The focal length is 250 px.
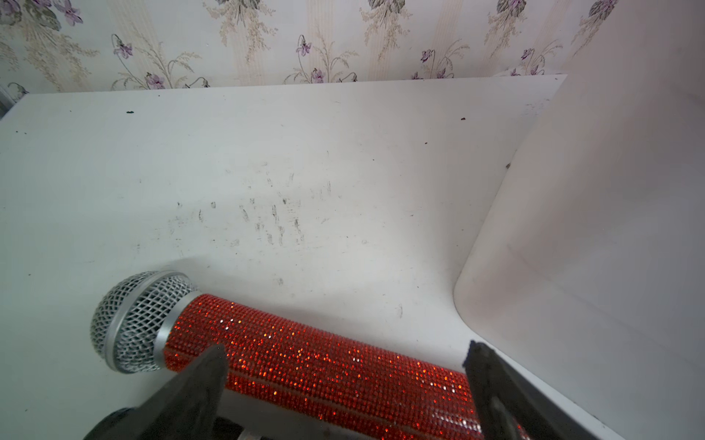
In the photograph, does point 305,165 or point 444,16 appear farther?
point 444,16

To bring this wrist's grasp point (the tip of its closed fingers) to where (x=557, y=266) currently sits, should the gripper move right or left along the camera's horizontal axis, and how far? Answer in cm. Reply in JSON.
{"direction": "right", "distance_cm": 9.5}

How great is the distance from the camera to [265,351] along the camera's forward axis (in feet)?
0.411

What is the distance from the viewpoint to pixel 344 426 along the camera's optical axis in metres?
0.119

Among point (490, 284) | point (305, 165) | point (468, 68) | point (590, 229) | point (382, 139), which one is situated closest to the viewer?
point (590, 229)

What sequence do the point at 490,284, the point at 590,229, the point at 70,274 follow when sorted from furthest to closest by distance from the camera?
1. the point at 70,274
2. the point at 490,284
3. the point at 590,229

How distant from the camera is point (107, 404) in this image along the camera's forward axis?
0.136 metres

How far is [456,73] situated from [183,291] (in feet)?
1.769

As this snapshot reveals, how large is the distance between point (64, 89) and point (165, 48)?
143 mm

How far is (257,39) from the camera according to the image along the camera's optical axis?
0.353 m

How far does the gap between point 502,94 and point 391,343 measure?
17.32 inches

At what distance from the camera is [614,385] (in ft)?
0.422

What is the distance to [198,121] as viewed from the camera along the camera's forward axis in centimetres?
30.2

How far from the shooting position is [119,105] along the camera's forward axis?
1.009 feet

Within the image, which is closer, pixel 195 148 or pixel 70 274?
pixel 70 274

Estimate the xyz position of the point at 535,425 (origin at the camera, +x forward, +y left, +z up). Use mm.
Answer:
(63, -48, -50)

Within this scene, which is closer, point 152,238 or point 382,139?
point 152,238

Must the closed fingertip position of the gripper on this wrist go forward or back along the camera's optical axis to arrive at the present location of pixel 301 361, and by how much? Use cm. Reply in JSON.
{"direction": "forward", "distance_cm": 3.0}

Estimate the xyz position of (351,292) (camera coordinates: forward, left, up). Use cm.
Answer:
(18.6, -0.2, -5.3)

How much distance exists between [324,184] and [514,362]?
204mm

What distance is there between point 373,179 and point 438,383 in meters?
0.183

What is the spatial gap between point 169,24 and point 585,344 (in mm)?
497

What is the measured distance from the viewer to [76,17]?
291 mm

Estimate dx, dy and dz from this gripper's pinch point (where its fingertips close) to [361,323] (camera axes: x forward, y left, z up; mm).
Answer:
(78, -9, -20)

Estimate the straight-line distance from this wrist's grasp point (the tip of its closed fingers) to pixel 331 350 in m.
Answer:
0.040

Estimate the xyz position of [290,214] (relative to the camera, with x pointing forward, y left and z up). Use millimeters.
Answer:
(227, 53, 2)

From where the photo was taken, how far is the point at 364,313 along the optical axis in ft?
0.584
